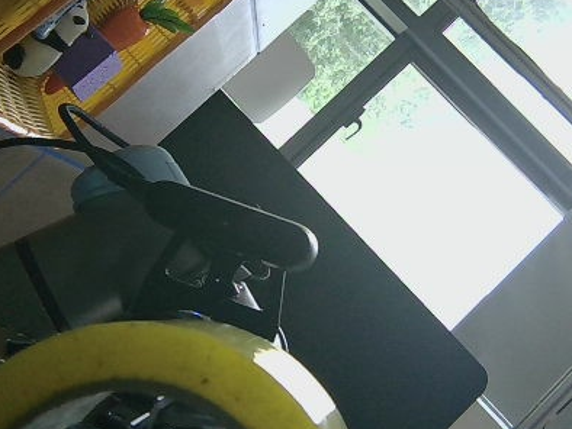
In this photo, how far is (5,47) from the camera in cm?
54.3

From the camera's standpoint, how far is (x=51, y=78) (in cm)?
75.4

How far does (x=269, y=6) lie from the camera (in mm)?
1208

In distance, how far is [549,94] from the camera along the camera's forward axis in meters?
1.363

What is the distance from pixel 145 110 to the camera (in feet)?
3.849

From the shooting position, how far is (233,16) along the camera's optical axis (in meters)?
1.103

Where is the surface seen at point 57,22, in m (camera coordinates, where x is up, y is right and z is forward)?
(0.173, -0.205, 0.600)

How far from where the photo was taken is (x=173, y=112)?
4.245ft

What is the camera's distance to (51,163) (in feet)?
3.307

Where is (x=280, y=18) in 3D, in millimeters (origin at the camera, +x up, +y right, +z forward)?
(392, -10, 1325)

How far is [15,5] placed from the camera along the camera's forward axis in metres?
0.556
